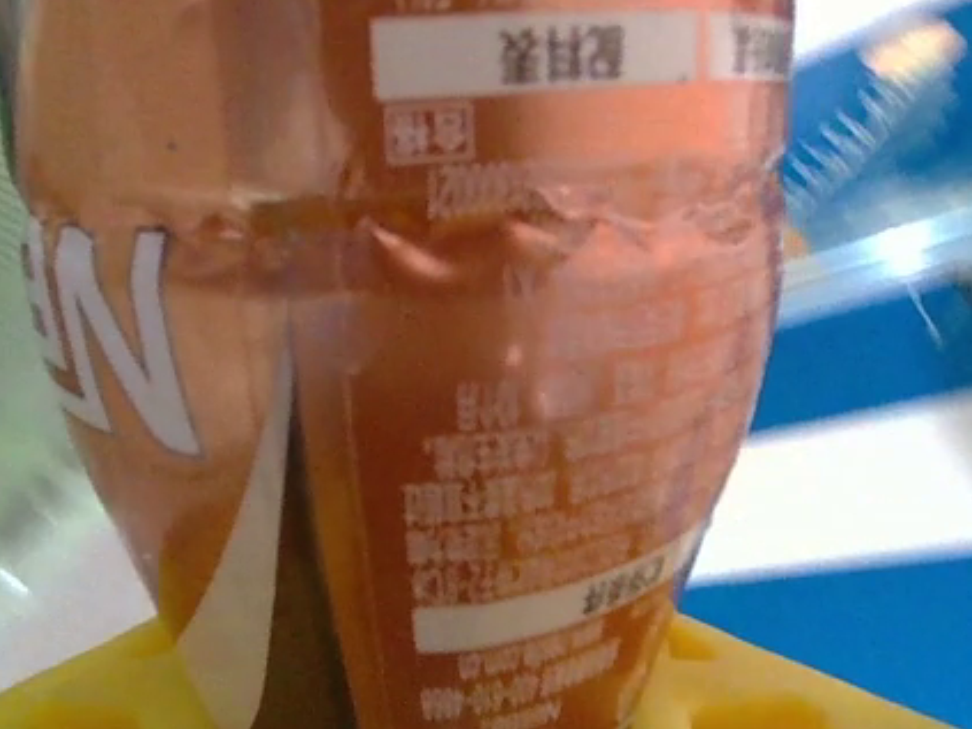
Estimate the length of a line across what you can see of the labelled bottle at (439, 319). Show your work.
Real size ≈ 5.5 cm
Endpoints: (33, 319), (770, 319)
Size in pixels = 770 - 33 = 737 px
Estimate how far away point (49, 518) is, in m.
0.172
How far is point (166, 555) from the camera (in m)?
0.062
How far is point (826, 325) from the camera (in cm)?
76.8
